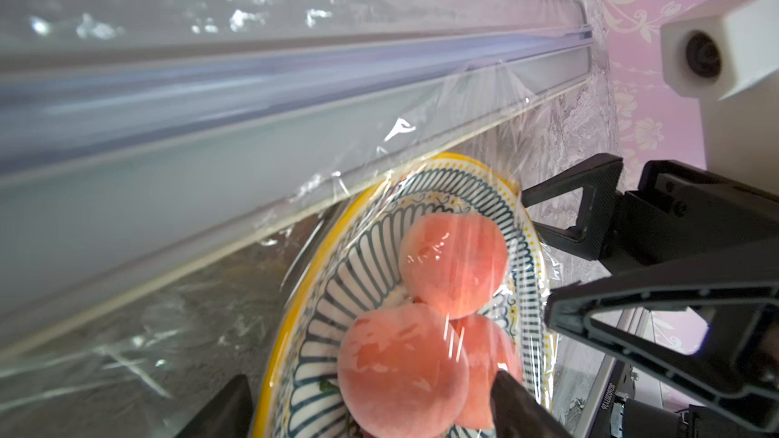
Under 20 centimeters from my fingertips to the plastic wrap @ x=61, y=416? Return a boolean.
Answer:
true
